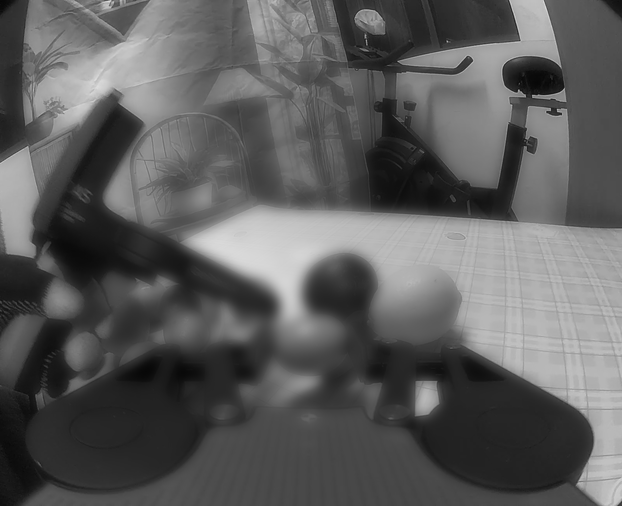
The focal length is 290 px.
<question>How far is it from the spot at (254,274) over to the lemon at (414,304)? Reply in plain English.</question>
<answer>About 22.0 centimetres apart.</answer>
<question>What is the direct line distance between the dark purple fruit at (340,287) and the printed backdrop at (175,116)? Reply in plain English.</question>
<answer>That's roughly 86.2 centimetres.</answer>
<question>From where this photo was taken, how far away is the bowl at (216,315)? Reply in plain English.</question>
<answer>23.3 centimetres or so.</answer>
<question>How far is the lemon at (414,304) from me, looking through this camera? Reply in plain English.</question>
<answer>Close to 17.0 centimetres.</answer>
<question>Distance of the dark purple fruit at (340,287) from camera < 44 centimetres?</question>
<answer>Yep.</answer>
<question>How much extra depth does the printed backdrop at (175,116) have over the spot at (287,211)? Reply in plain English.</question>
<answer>It's 19.3 centimetres farther away.</answer>
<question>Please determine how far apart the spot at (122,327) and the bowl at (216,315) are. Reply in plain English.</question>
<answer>Best guess: 8.3 centimetres.</answer>
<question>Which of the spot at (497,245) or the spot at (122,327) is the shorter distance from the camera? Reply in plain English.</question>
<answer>Pretty sure it's the spot at (122,327).</answer>
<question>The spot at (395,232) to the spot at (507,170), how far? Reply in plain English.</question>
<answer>I get 65.8 centimetres.</answer>
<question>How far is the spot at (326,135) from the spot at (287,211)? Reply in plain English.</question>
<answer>~61.1 centimetres</answer>
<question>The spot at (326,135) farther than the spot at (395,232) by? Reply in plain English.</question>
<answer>66.2 centimetres more distance.</answer>
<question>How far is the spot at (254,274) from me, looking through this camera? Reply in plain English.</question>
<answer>Maybe 34.7 centimetres.</answer>
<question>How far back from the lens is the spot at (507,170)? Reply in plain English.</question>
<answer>Maybe 73.5 centimetres.</answer>
